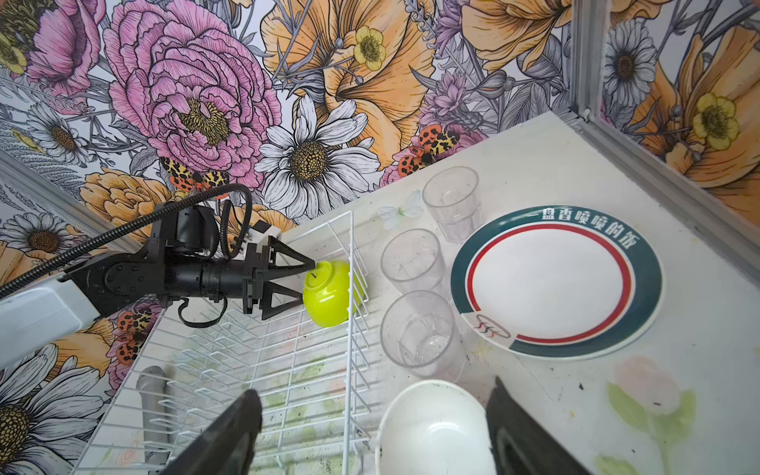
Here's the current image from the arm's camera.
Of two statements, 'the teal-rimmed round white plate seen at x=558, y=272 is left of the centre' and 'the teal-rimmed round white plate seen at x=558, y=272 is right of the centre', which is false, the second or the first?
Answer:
the first
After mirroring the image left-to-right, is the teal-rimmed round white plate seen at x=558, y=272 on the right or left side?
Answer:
left
